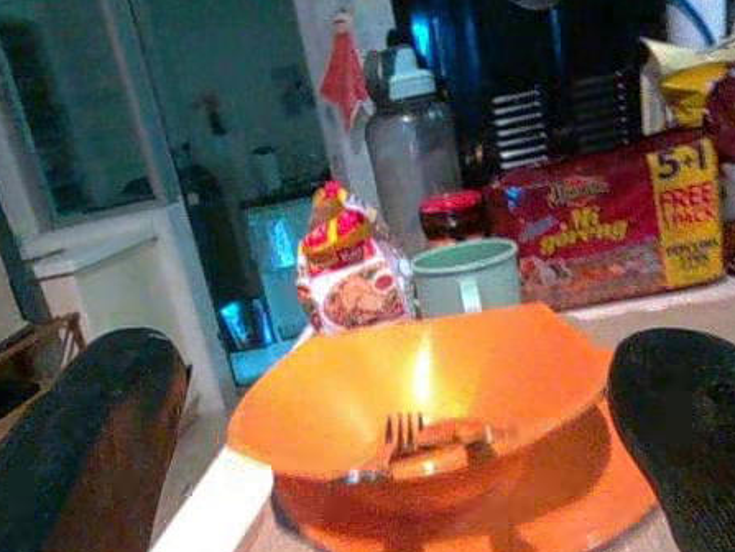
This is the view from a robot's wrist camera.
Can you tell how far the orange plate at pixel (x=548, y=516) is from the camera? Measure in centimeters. 28.6
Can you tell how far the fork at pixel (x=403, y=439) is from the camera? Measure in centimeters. 37.2
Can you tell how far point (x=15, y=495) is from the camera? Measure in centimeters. 5.9
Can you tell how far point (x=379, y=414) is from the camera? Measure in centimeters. 39.2
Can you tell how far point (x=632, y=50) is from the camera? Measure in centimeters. 68.7
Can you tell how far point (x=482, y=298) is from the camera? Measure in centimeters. 46.8
